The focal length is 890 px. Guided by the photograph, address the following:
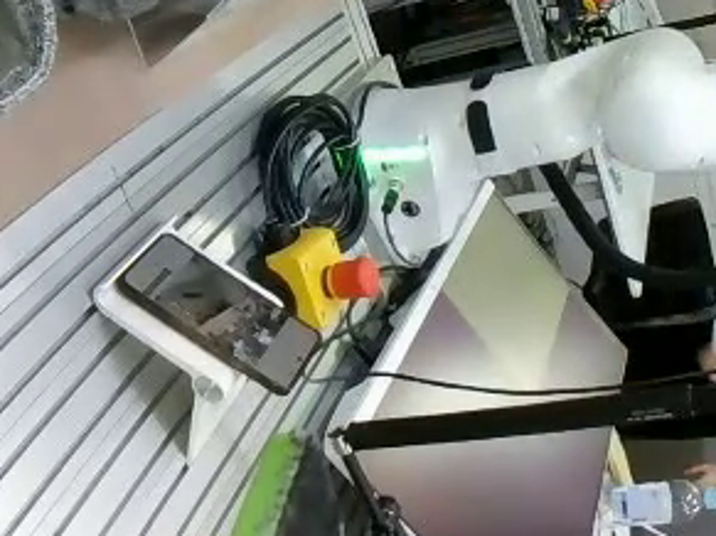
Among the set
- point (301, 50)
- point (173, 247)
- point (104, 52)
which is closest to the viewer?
point (104, 52)

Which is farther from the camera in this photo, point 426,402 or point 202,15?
point 426,402

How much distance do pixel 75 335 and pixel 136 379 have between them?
0.068 meters

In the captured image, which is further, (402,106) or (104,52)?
(402,106)

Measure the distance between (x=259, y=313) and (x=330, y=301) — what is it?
0.141 m

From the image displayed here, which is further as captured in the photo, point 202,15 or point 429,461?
point 429,461

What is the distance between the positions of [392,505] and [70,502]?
0.324 meters

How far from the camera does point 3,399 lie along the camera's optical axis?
1.770 feet

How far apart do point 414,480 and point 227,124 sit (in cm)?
38.2

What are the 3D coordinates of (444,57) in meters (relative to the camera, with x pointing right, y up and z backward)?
(0.253, 0.639, -2.646)

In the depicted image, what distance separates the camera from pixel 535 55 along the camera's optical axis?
198.9 centimetres

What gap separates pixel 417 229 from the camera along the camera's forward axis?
3.412 feet

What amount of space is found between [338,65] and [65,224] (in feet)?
1.599

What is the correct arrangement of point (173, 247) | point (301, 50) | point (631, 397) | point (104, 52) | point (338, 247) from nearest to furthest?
point (104, 52) < point (631, 397) < point (173, 247) < point (338, 247) < point (301, 50)

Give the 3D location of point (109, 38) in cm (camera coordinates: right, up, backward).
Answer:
(-14.1, 12.3, -47.0)

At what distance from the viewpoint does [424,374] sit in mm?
964

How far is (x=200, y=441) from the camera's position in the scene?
0.693m

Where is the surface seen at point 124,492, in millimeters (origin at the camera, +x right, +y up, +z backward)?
(-173, -163, -622)

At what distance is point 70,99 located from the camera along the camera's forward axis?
1.455ft

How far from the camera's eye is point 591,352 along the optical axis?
1.272m

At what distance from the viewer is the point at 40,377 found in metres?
0.572

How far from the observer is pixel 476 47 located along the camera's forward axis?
101.99 inches

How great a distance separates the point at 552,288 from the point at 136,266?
770mm
